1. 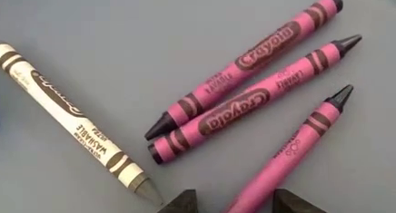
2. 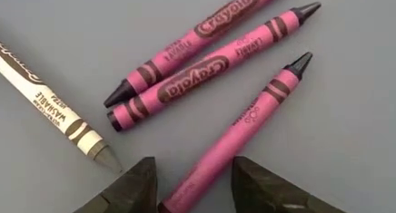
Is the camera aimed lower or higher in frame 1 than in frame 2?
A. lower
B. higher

B

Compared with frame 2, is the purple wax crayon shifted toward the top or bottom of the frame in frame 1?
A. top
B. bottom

B

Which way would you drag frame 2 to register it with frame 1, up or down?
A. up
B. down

B

